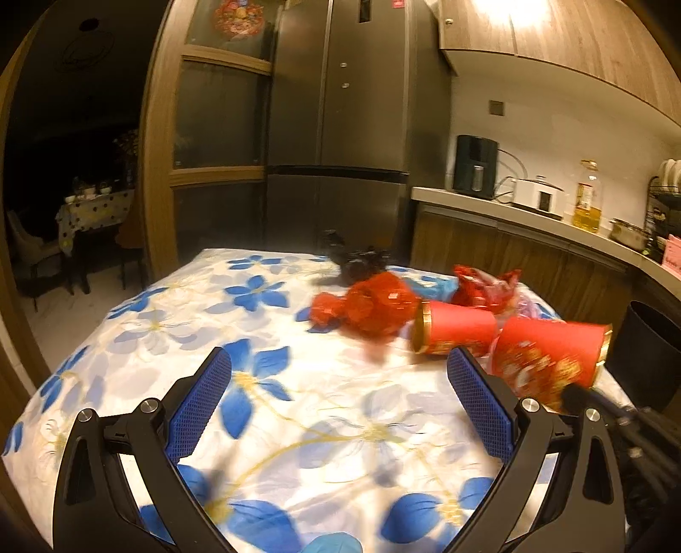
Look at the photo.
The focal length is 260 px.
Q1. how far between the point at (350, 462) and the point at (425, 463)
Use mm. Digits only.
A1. 56

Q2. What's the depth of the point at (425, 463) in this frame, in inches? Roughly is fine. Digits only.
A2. 6

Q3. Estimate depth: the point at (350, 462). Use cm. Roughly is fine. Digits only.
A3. 15

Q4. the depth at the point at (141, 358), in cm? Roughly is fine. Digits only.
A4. 19

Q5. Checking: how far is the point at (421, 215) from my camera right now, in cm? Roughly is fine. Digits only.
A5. 97

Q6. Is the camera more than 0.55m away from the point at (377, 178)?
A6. Yes.

